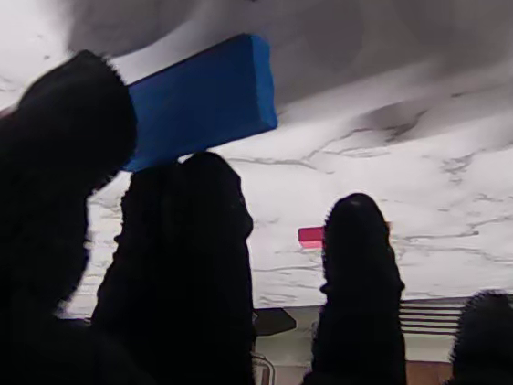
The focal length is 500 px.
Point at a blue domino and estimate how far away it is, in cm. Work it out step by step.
Position in the image: (204, 107)
Opposite edges: (182, 61), (209, 148)
Size in the image = sqrt((209 - 182)^2 + (148 - 61)^2) = 91 px
True size ≈ 2.0 cm
Distance from the camera = focal length * true size / size in the image = 500 * 2.0 / 91 = 11.0 cm
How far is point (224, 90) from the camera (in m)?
0.106
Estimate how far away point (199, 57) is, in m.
0.110
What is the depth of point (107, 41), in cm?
10.6
